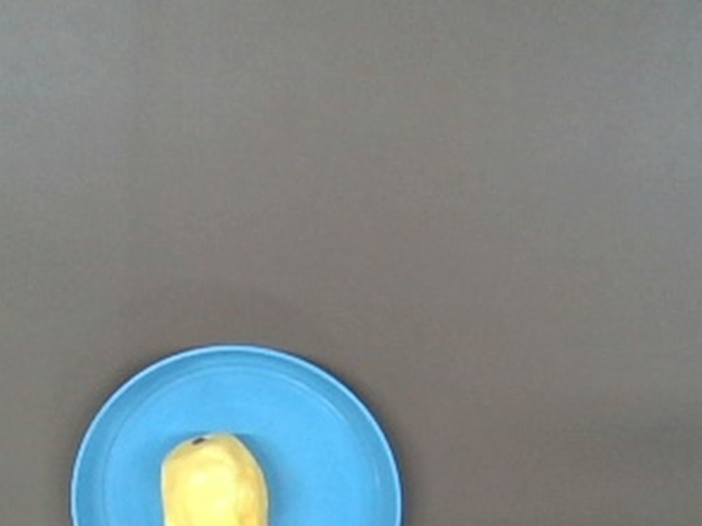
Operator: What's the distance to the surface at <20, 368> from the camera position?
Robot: 54.7 cm, roughly.
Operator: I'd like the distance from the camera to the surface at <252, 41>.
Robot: About 53.5 cm.
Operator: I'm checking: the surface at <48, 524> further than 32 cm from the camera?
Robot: yes
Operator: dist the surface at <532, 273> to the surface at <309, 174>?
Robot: approx 14.3 cm
